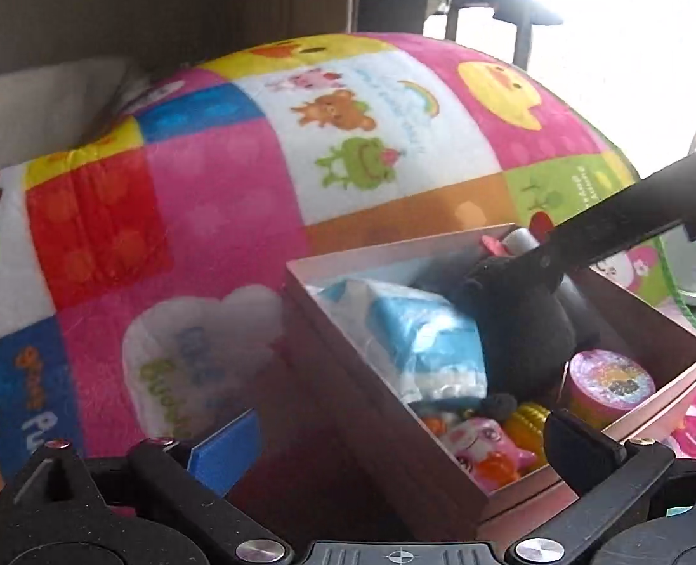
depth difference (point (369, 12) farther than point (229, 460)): 73.4 cm
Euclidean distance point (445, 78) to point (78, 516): 50.0 cm
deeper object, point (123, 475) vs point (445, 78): point (445, 78)
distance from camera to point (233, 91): 39.5 cm
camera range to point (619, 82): 195.4 cm
